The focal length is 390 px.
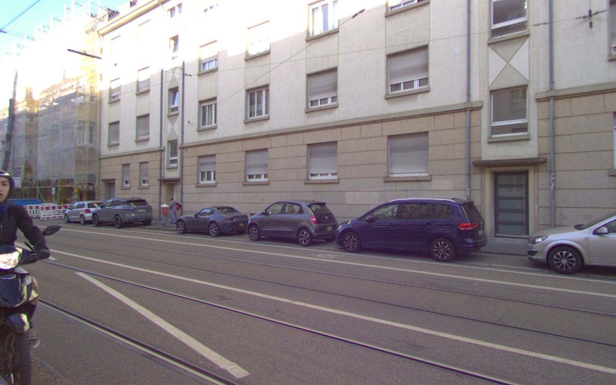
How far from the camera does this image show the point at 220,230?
16206mm

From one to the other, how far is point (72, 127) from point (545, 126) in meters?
31.2

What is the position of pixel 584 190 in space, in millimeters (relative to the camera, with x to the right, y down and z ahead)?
(8235, -53, 11730)

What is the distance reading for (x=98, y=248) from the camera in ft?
39.9

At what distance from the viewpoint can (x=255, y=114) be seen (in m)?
22.2

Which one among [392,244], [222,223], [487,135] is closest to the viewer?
[392,244]

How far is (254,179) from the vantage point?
20.5m

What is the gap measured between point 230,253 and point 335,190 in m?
7.21

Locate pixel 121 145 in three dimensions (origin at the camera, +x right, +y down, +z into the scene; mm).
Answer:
(-13848, -3391, 28953)

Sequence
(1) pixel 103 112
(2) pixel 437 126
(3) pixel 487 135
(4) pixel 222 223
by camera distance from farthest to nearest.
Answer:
(1) pixel 103 112, (4) pixel 222 223, (2) pixel 437 126, (3) pixel 487 135

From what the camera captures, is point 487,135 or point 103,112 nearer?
point 487,135

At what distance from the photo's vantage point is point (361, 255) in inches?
452

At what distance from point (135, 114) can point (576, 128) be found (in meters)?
26.2

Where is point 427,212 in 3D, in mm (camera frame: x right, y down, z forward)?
(3224, 519, 10605)

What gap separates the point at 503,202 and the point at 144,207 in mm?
17788

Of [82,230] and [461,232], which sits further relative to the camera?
[82,230]

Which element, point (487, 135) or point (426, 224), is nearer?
point (426, 224)

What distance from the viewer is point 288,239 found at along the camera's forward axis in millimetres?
13909

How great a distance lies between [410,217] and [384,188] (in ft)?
15.4

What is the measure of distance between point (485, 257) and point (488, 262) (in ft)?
2.70

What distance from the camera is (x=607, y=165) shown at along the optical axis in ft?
37.4

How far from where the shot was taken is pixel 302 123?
18403 millimetres

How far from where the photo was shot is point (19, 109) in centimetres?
3762
